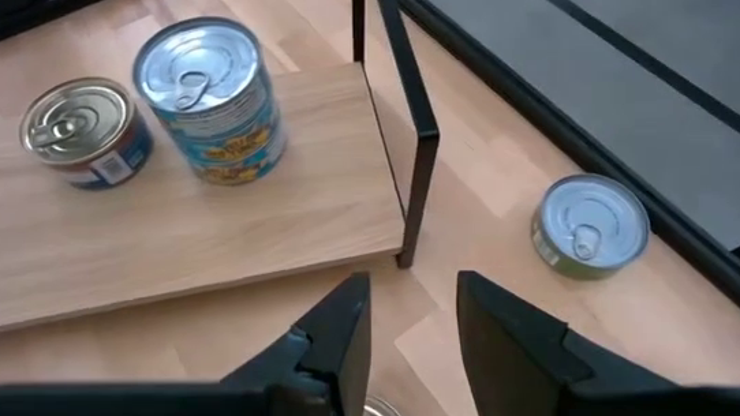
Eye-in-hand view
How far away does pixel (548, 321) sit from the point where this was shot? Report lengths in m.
Around 0.078 m.
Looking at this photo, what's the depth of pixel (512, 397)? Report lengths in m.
Its depth is about 0.075 m.
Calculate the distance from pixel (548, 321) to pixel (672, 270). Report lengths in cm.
I'd say 36.9 cm.
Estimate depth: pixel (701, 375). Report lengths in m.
That's 0.330 m.
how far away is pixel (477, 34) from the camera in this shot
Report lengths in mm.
The depth is 1852 mm.
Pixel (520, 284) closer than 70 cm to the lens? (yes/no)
Yes.
